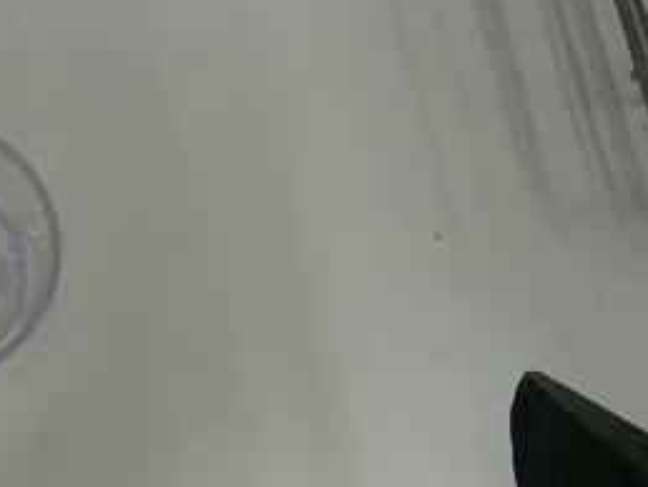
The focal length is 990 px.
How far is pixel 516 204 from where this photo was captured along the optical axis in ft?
1.505

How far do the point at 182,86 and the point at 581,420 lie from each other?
317 mm

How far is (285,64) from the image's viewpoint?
1.427 ft

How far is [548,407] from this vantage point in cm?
13.4

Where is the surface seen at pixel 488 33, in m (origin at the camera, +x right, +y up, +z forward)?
(0.076, 0.098, 0.476)

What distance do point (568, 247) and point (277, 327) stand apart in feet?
0.481

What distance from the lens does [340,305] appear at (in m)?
0.416

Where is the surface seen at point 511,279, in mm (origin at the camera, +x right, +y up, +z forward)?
(82, -17, 448)

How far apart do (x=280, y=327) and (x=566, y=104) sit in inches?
7.20

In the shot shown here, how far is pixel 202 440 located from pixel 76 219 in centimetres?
10.1

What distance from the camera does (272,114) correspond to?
427 mm

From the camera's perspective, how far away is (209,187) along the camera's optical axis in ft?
1.340

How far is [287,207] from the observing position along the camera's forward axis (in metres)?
0.419

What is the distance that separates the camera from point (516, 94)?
0.473m

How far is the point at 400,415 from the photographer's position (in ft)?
1.359

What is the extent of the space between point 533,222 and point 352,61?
0.110 metres

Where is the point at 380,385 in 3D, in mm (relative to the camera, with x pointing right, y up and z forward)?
(23, -59, 414)

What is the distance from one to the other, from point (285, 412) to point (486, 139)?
0.524ft
